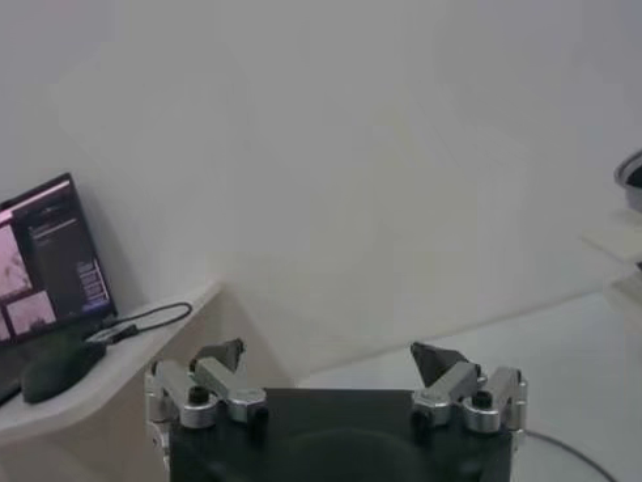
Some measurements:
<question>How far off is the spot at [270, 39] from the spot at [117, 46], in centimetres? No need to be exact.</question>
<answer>~25 centimetres</answer>
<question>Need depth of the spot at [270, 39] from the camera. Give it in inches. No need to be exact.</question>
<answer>~24 inches</answer>
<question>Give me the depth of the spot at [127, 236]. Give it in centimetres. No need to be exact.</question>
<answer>~72 centimetres</answer>
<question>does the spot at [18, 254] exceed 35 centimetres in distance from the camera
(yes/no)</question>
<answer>yes</answer>
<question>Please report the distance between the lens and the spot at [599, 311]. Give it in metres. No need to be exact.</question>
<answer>~0.57 metres</answer>
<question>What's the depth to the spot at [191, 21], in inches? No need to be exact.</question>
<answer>~25 inches</answer>
